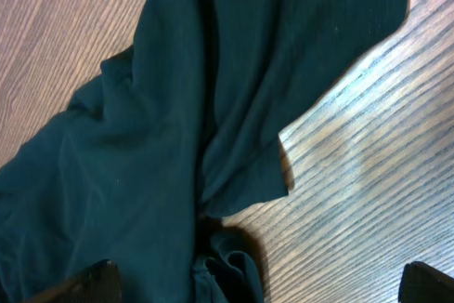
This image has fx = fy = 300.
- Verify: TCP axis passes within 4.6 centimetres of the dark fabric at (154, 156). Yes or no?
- No
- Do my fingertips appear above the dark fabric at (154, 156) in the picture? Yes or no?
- No
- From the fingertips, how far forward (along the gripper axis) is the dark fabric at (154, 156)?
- About 5.6 inches
